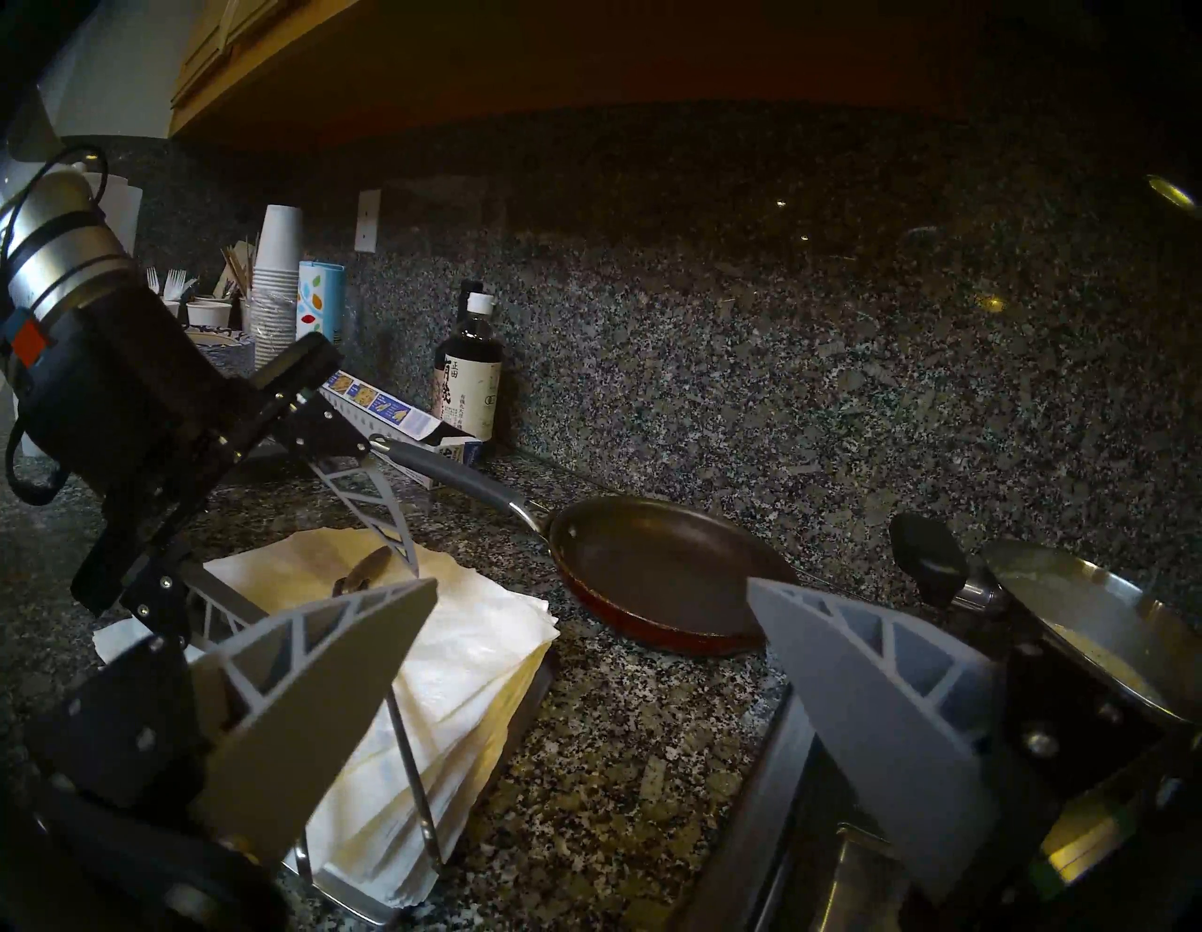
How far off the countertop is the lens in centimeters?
The camera is at 21.5 cm.
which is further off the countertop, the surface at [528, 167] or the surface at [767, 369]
The surface at [528, 167] is higher.
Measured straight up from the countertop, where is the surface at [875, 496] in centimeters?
It's 10.5 cm up.
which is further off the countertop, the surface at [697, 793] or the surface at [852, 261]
The surface at [852, 261] is higher.
